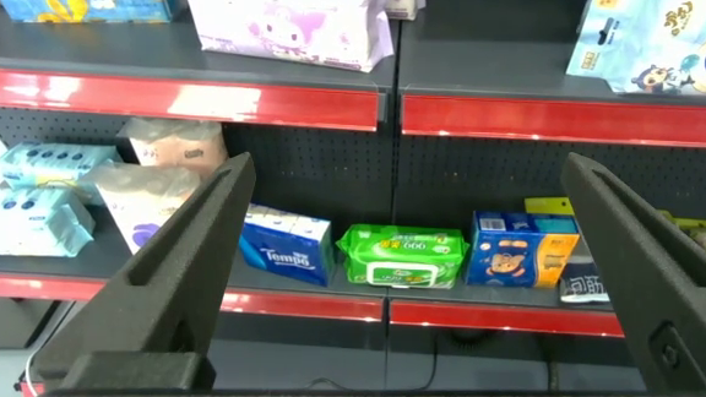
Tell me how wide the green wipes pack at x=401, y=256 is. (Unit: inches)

3.9 in

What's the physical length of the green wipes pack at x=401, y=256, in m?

0.179 m

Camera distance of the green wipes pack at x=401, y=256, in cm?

62.3 cm

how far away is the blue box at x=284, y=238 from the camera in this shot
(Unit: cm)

59.2 cm

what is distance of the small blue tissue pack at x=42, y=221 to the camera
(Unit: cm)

64.8 cm

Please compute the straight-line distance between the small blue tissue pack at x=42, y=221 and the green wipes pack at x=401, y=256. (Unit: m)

0.578 m

